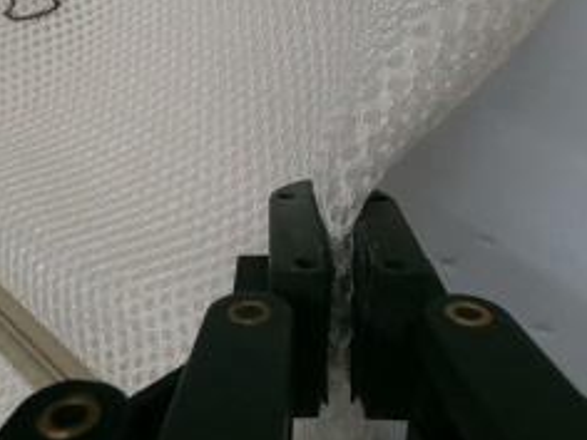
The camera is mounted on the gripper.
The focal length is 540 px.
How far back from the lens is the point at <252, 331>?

It's roughly 0.068 m from the lens.

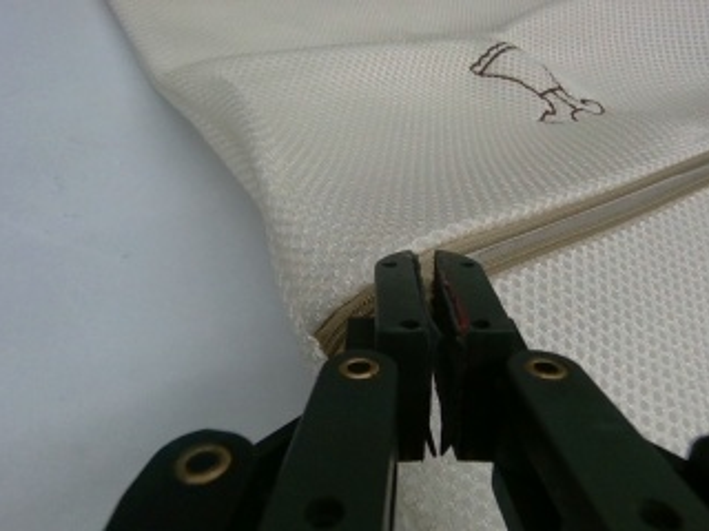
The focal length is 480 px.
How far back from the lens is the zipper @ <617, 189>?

It's roughly 0.195 m from the lens.

